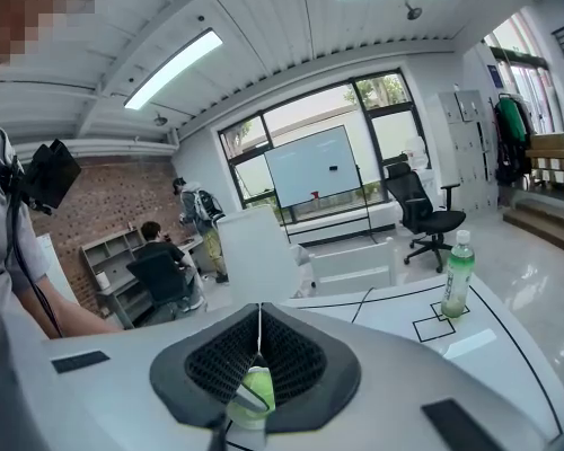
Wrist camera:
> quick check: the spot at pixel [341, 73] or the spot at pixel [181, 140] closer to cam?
the spot at pixel [341, 73]
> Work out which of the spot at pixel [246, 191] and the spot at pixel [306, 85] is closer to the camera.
the spot at pixel [306, 85]
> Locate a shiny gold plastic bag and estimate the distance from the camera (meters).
not in view
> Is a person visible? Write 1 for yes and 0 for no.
1
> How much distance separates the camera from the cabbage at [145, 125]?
can't see any cabbage
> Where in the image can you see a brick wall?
[105, 204]
